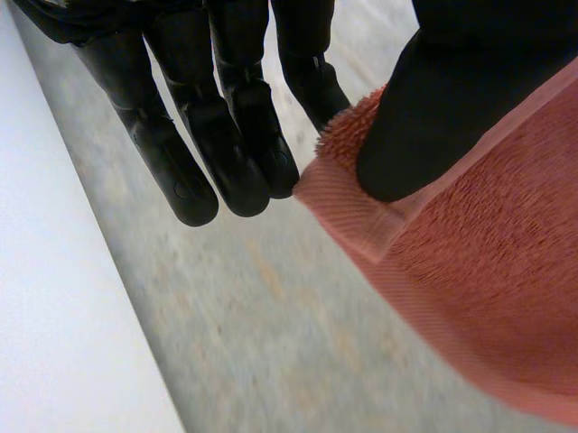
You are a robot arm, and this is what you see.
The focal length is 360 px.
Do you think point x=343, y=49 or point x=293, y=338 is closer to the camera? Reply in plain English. Out of point x=343, y=49 and point x=293, y=338, closest to the camera is point x=293, y=338.
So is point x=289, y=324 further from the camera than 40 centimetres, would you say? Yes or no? yes
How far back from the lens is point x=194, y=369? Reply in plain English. In camera coordinates, point x=194, y=369 has a depth of 53.5 centimetres.
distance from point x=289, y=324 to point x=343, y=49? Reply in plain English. Taking depth into account, point x=289, y=324 and point x=343, y=49 are 47.0 centimetres apart.
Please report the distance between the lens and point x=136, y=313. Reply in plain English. The camera depth at point x=136, y=313 is 57.8 centimetres.
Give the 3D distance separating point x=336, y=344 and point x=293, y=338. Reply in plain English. Measured point to point, point x=336, y=344 and point x=293, y=338 are 6.4 centimetres apart.
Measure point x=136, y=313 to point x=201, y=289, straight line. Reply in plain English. Point x=136, y=313 and point x=201, y=289 are 11.8 centimetres apart.
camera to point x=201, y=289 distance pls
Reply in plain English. From where the picture was taken, point x=201, y=289 is about 56.9 centimetres away.
